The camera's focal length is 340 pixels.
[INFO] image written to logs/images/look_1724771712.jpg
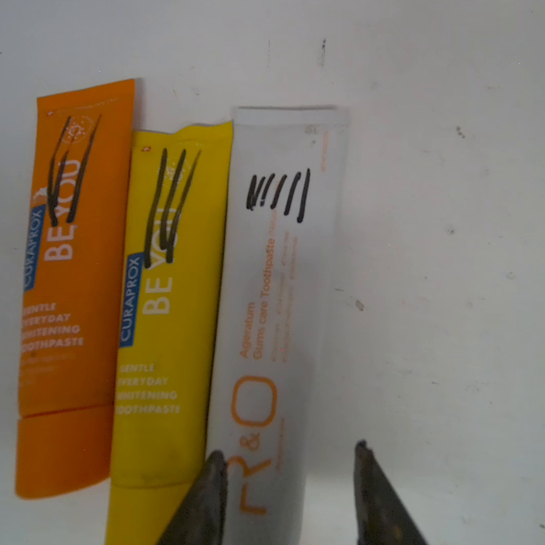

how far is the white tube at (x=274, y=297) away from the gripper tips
The white tube at (x=274, y=297) is 1.9 inches away.
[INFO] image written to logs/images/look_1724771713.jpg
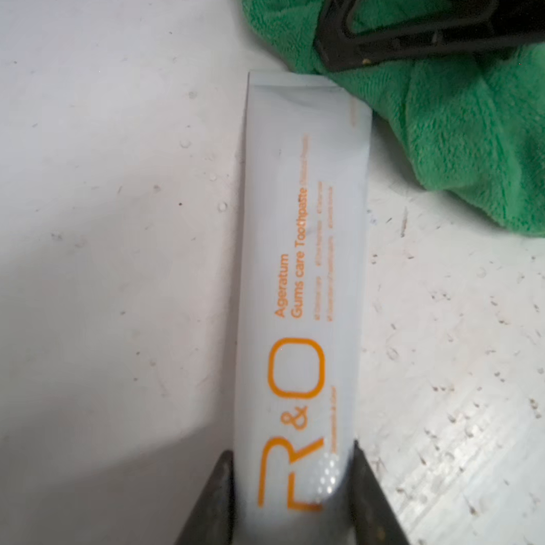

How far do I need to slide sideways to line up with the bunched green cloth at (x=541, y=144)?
3.2 inches to the right, roughly.
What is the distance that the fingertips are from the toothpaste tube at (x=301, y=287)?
Approximately 1.8 inches.
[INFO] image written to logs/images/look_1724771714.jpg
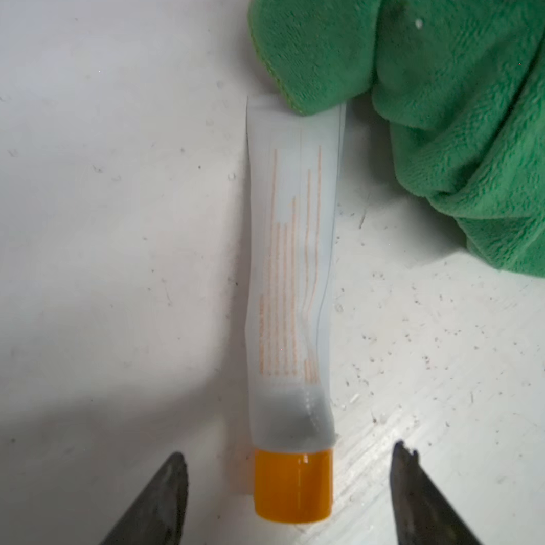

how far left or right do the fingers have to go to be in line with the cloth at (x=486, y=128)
Something like 2.7 inches to the right.
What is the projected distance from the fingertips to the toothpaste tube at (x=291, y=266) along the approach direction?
Close to 2.5 inches.
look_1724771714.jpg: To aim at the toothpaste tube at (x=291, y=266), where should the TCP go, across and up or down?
0.1 inches to the right and 1.0 inches up, then it's aligned.
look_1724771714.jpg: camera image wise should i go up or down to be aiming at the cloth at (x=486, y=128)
Camera frame says up.
